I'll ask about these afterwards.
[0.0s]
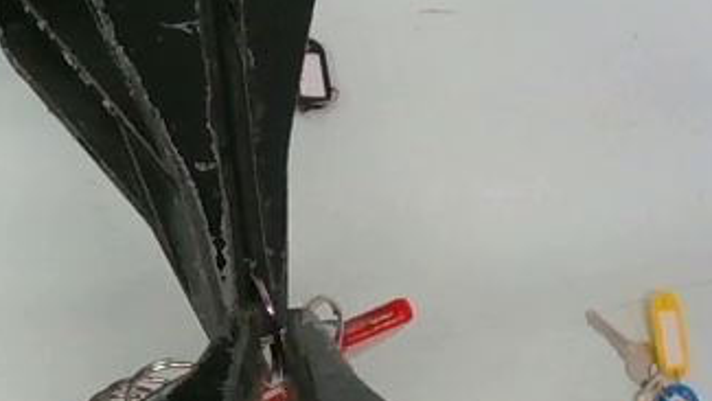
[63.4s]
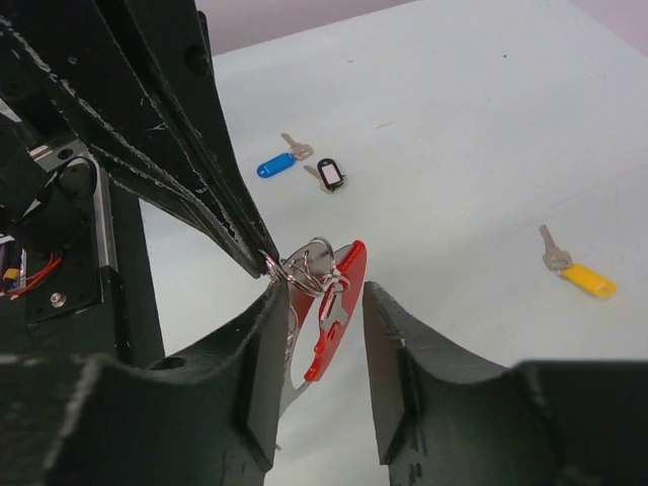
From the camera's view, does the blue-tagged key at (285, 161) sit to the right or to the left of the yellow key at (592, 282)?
left
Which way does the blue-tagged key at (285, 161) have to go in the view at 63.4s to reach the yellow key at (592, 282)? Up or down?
down
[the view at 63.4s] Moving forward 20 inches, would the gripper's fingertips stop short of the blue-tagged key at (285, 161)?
No.
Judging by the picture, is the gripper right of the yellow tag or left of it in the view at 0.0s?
left
